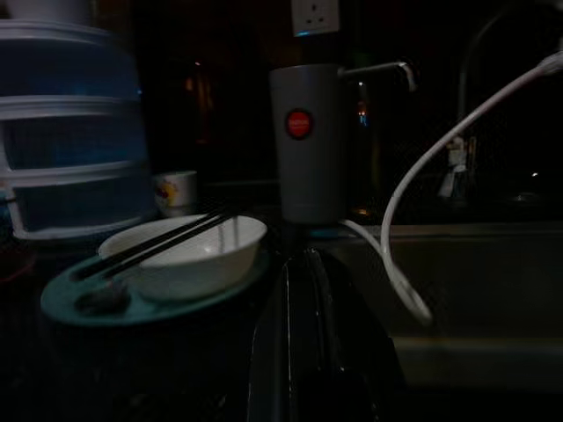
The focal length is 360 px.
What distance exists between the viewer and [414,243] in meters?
0.547

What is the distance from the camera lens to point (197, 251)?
37.6cm

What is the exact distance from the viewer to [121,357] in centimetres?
24.9

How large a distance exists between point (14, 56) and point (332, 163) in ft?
1.684

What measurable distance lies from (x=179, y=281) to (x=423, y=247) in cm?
40.3

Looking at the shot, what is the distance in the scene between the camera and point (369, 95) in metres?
0.565

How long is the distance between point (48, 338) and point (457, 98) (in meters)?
0.615

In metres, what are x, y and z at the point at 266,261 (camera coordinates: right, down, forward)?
(-0.012, 0.059, 0.353)

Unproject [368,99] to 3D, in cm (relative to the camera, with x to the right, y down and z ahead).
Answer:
(14.3, -16.4, 56.4)

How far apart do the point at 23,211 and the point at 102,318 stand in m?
0.384

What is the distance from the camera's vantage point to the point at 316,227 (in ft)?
1.884

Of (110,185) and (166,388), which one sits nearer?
(166,388)

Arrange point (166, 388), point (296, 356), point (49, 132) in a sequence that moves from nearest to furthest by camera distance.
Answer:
point (296, 356)
point (166, 388)
point (49, 132)

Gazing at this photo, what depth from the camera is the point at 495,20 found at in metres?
0.502

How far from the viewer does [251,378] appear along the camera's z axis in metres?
0.068

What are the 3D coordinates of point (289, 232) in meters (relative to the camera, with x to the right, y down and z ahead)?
(0.017, 0.046, 0.538)

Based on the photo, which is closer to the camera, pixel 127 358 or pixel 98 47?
pixel 127 358

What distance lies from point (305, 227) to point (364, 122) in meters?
0.194

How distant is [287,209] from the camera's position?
574 mm

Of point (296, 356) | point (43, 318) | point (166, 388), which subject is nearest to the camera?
point (296, 356)

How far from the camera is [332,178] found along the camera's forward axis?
548 mm

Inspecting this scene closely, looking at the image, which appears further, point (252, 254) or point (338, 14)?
point (338, 14)

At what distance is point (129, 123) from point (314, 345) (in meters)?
0.632
